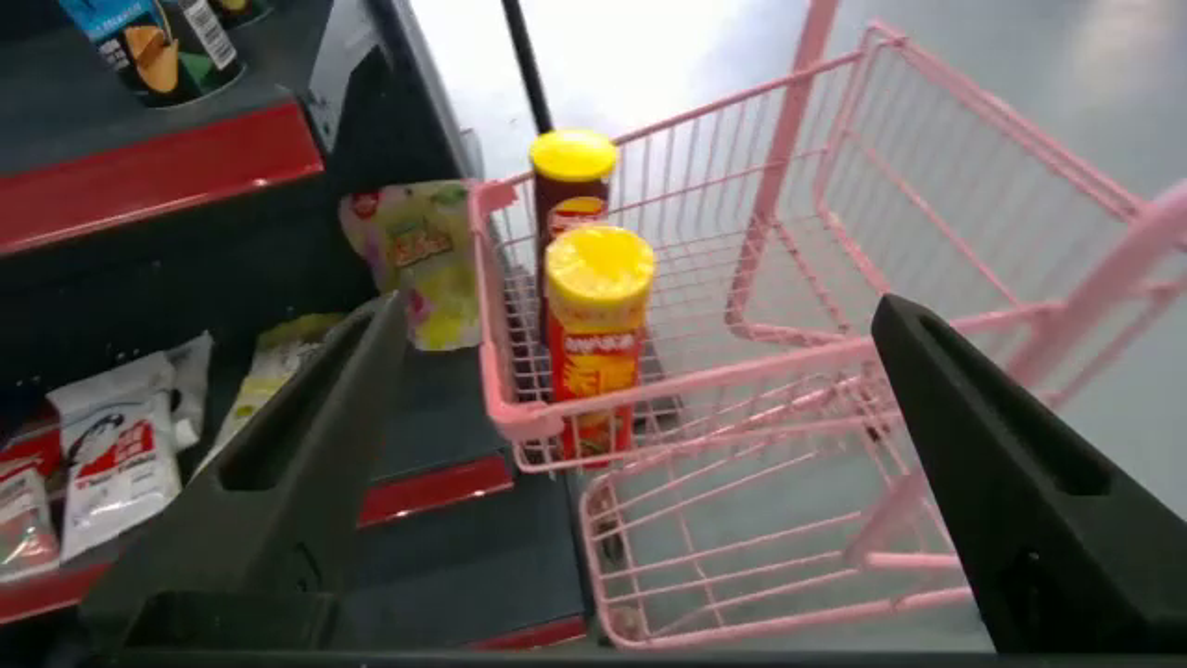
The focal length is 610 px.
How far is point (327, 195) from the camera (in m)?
0.721
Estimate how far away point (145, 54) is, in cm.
34.2
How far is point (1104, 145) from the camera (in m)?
1.619
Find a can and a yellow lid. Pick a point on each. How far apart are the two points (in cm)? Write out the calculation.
Can: pixel (158, 38), depth: about 33.9 cm
Yellow lid: pixel (575, 154), depth: about 47.2 cm
Gap in the image plane: about 23.1 cm
Depth gap = 47.2 - 33.9 = 13.3 cm
Total distance = sqrt(gap in the image plane^2 + depth gap^2) = sqrt(23.1^2 + 13.3^2) = 26.7 cm
